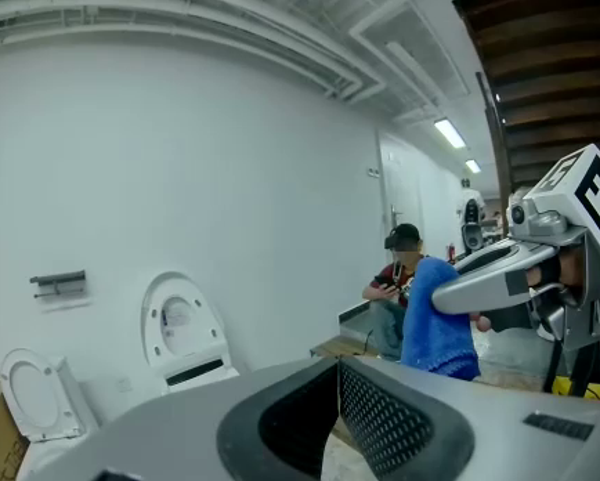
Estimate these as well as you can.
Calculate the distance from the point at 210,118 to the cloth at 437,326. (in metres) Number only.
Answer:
1.66
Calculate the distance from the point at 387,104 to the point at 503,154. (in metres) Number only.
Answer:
1.60
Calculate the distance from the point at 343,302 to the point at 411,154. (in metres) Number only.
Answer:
2.59
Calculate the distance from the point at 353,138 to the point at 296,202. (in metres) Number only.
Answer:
1.11
